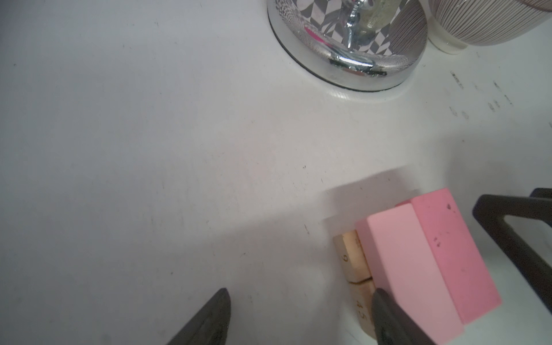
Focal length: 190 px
The z-distance from the camera to the point at (437, 300) is 0.094 m.
The point at (76, 200) lies at a distance from the point at (239, 34) of about 0.156 m.
Looking through the camera, the point at (76, 200) is about 0.101 m away.
In this image, the depth of the point at (239, 34) is roughly 0.160 m.
